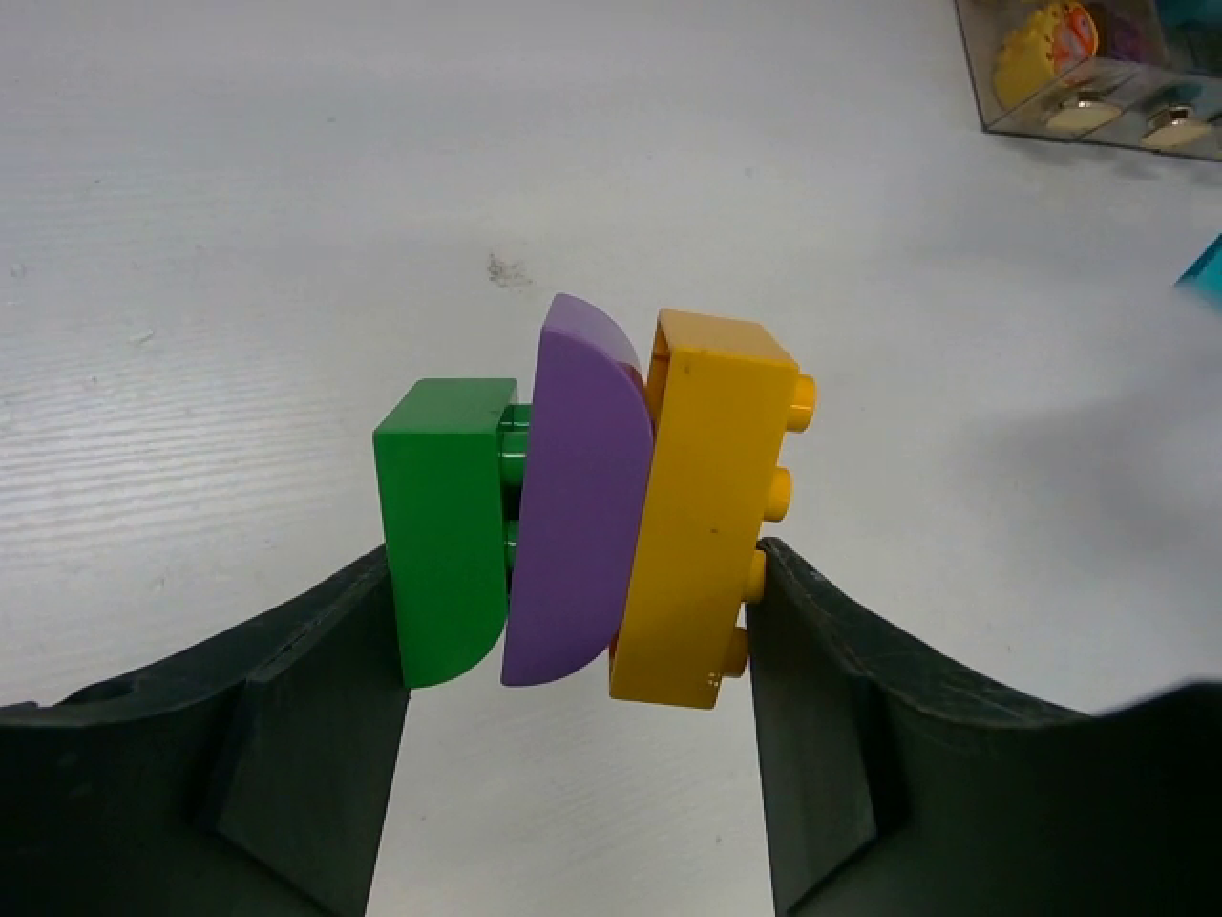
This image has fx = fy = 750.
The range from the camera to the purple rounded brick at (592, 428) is 109 millimeters.
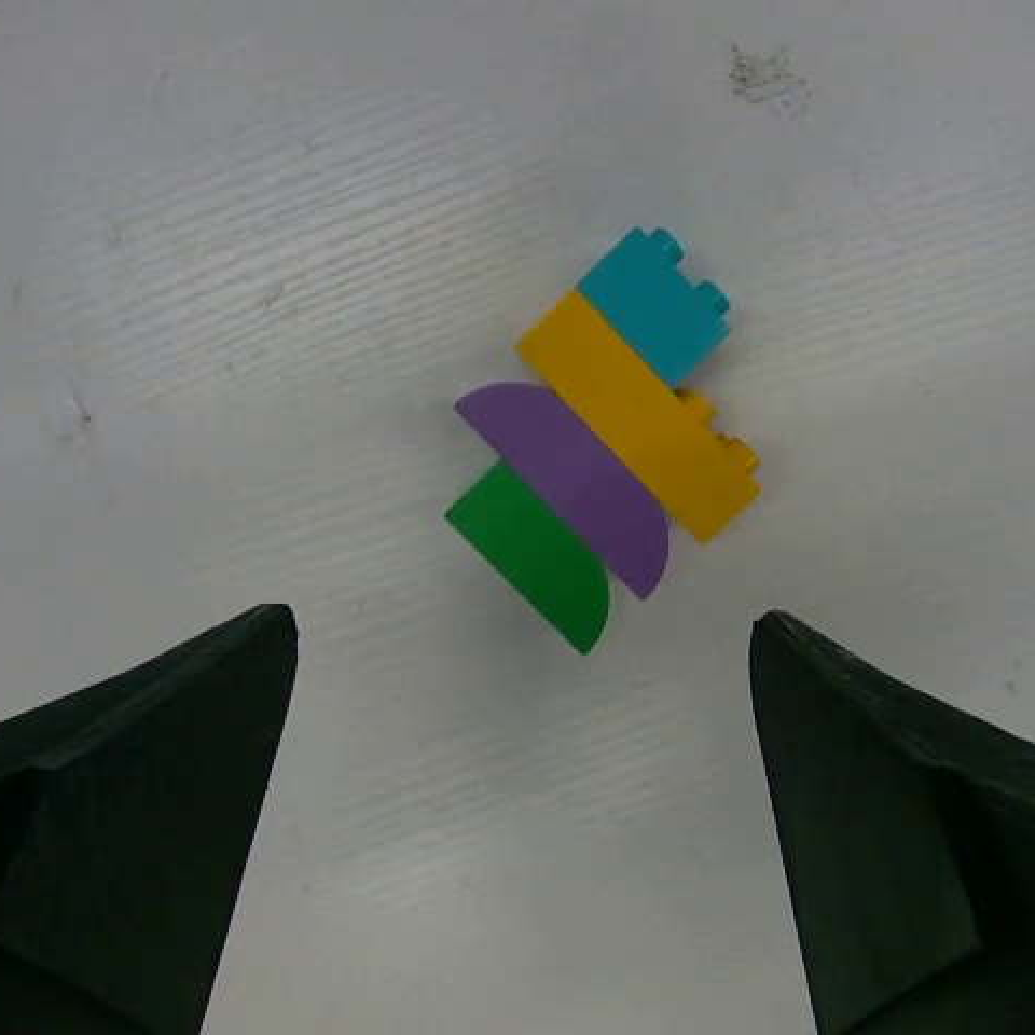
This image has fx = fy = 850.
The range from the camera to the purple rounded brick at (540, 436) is 191 millimeters.
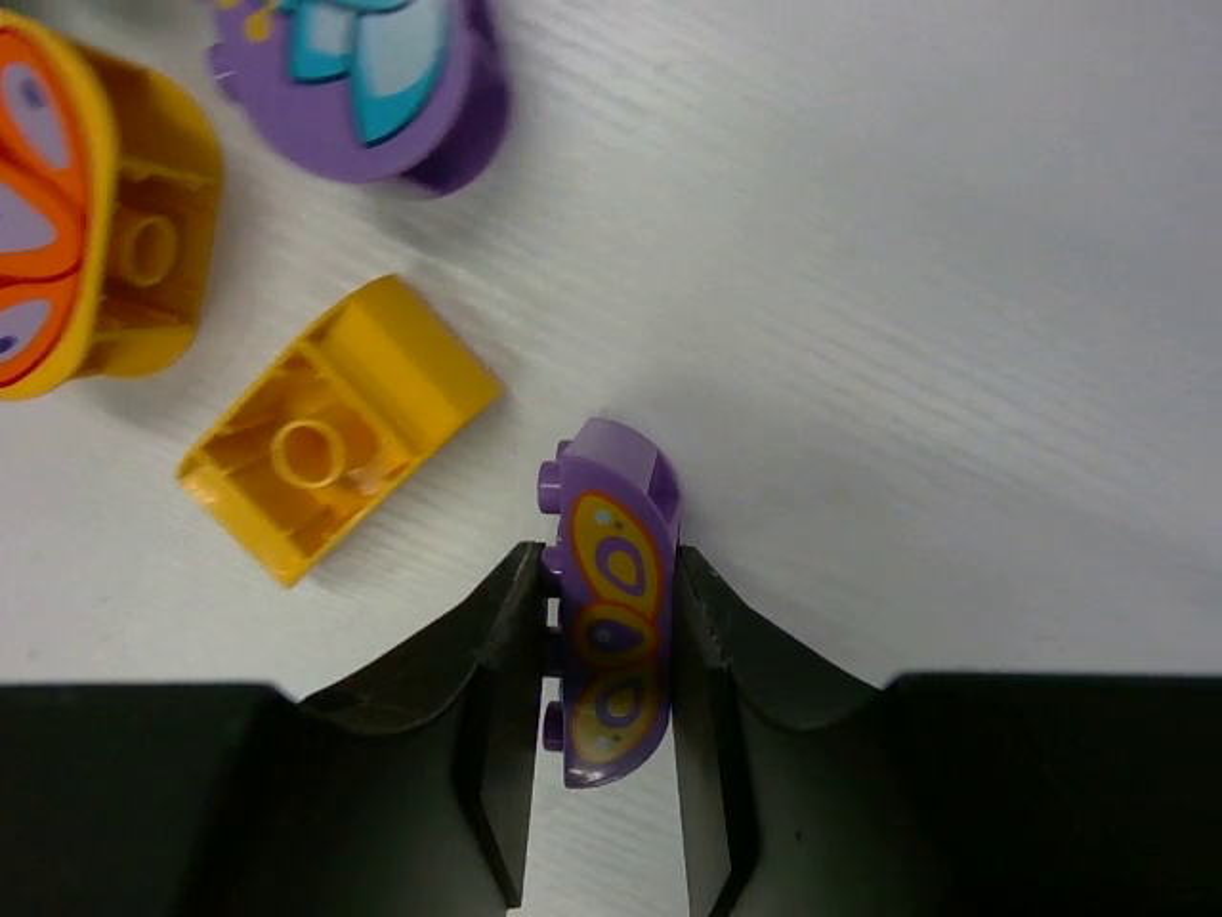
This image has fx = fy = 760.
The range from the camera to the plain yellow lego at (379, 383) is 136 millimeters.
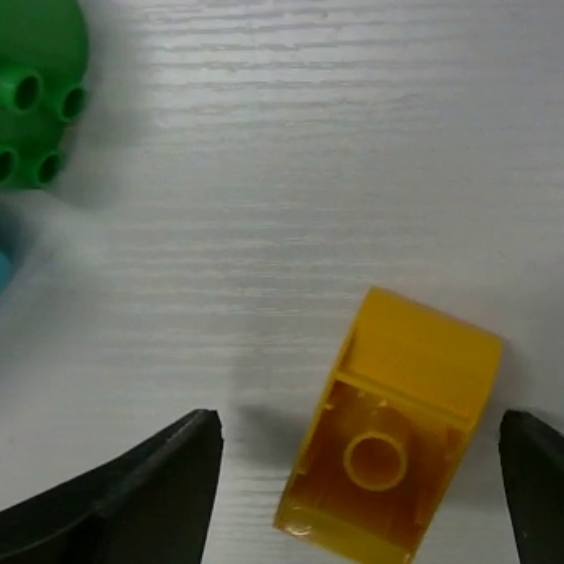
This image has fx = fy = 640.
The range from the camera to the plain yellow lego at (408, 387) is 131 millimeters.
